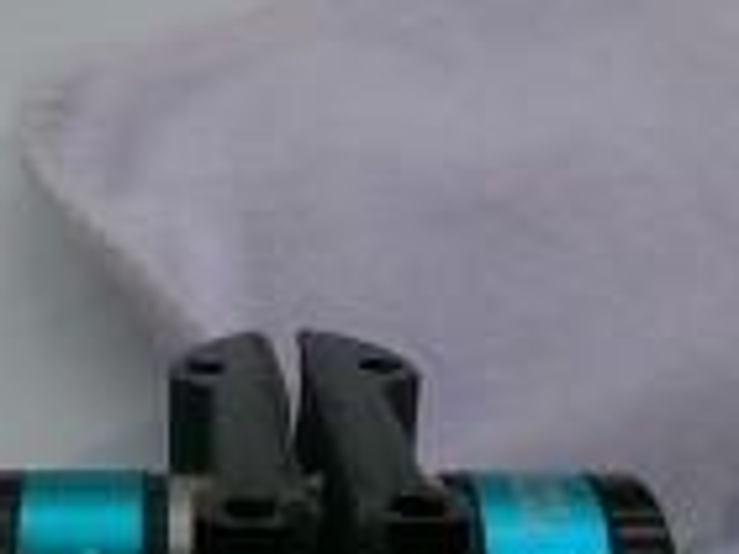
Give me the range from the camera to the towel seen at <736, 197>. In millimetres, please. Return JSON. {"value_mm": 124}
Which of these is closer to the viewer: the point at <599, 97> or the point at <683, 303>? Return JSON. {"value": "point at <683, 303>"}
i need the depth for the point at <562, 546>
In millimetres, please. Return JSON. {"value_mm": 81}
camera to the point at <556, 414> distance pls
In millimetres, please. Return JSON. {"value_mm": 105}
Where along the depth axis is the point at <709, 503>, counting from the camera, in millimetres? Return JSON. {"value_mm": 102}
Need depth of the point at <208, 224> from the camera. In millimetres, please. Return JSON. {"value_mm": 121}
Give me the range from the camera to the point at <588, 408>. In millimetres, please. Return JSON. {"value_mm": 105}
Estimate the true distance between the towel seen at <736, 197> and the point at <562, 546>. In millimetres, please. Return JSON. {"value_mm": 56}
